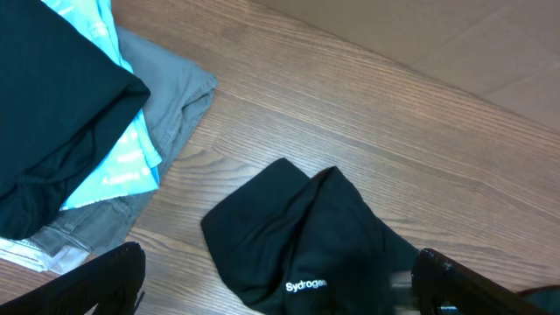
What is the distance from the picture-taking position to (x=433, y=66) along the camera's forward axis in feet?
1.551

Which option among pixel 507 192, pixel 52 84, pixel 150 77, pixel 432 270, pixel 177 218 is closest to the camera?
pixel 432 270

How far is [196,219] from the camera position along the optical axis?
0.373 metres

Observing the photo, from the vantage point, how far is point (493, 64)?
16.73 inches

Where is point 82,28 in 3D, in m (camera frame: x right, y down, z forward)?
(-0.208, -0.136, 0.294)

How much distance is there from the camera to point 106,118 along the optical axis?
283mm

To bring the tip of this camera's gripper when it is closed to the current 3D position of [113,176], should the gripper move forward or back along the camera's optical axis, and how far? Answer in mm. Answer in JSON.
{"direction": "forward", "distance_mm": 199}

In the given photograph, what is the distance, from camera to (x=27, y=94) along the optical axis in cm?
24.1

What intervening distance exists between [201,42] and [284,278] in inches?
13.79

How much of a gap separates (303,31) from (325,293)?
0.392 metres

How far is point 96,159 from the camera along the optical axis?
0.929ft

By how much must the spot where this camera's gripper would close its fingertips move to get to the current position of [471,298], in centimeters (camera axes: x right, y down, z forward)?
(4.7, 0.0, -2.7)

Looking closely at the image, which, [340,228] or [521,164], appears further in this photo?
[521,164]

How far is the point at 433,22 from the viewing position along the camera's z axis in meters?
0.381

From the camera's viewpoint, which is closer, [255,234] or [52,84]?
[52,84]

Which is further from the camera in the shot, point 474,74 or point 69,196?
point 474,74

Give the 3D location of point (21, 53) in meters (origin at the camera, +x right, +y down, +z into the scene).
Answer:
(-0.222, -0.089, 0.241)

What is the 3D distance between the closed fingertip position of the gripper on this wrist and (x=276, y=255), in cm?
29.5

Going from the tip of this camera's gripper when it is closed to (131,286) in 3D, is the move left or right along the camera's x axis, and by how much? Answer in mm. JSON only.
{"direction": "left", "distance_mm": 46}

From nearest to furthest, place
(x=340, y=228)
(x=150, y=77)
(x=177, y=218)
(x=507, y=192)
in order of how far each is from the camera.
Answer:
(x=150, y=77), (x=177, y=218), (x=340, y=228), (x=507, y=192)

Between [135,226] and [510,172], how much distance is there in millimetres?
613

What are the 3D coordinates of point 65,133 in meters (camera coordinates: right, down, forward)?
(-0.191, -0.022, 0.249)

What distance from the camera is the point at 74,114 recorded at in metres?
0.250

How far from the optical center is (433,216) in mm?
451

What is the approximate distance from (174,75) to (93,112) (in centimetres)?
10.0

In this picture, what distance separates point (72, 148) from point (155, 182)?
0.271 ft

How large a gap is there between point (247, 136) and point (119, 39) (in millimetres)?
192
